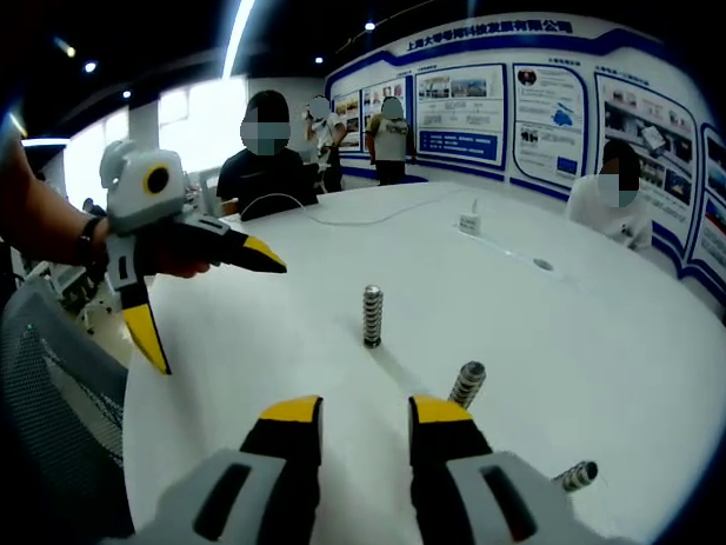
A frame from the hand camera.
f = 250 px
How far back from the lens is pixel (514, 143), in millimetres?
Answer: 1646 millimetres from the camera.
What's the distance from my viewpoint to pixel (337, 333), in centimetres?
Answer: 23.1 centimetres or so.
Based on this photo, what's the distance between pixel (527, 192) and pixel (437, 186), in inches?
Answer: Straight line: 55.4 inches.
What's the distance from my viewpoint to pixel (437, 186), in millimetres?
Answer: Close to 972 millimetres.
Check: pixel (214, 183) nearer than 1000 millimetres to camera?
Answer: No
